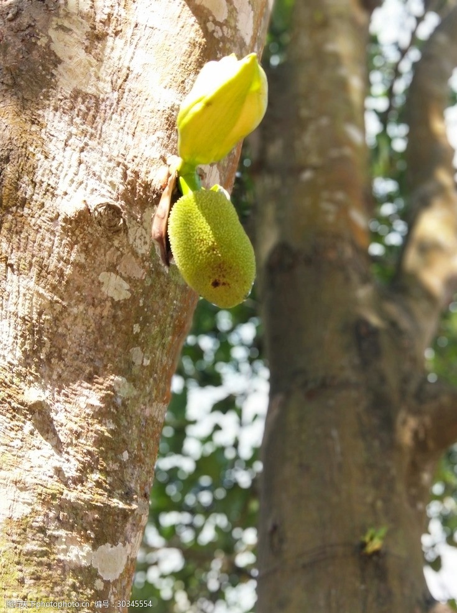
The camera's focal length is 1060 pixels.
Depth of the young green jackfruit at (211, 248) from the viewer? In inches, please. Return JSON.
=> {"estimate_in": 30.2}
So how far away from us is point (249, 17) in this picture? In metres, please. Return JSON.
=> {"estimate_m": 0.900}
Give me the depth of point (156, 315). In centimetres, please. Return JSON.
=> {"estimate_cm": 79.0}
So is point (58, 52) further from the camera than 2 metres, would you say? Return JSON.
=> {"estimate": false}
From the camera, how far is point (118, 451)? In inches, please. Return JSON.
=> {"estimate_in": 29.2}
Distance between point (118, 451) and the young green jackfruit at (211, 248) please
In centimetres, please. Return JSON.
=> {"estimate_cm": 16.0}
